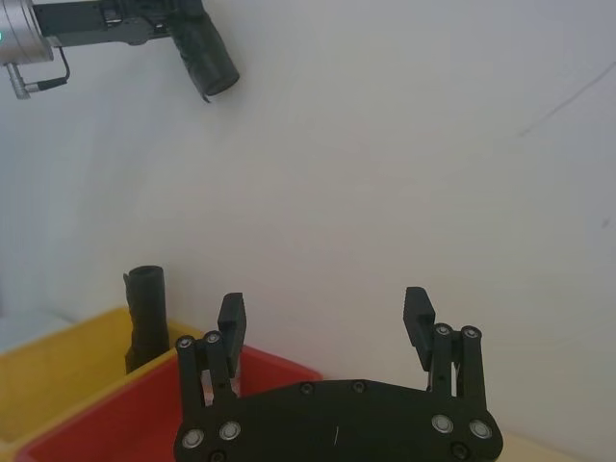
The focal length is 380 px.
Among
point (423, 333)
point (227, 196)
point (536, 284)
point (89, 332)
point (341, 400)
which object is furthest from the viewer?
point (89, 332)

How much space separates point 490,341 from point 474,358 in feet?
0.809

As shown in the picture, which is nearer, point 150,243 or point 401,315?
point 401,315

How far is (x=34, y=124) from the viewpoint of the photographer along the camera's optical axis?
635 millimetres

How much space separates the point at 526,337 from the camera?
0.337m

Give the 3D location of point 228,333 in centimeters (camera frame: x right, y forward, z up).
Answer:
(-3.3, 15.6, -4.2)

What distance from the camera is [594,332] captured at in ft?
1.022

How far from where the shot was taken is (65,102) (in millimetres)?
583

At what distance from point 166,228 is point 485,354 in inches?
16.65

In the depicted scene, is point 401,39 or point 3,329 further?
point 3,329

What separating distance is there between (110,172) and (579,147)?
578 mm

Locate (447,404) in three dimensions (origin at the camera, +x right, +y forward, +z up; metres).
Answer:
(0.040, 0.109, -0.050)

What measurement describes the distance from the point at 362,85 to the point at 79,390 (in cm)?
52.8

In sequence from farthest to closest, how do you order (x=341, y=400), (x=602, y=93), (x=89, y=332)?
(x=89, y=332) > (x=602, y=93) > (x=341, y=400)

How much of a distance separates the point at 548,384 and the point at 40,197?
794 mm

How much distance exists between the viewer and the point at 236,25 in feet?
1.363

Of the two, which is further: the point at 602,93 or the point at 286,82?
the point at 286,82

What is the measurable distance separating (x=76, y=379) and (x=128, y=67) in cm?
43.3

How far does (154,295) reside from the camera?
47.5 cm

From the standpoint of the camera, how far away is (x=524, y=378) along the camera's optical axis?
1.130 feet

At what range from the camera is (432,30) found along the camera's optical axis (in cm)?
32.2

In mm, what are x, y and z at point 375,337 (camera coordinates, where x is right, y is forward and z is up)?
(72, 409, -115)

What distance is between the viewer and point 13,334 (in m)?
0.646
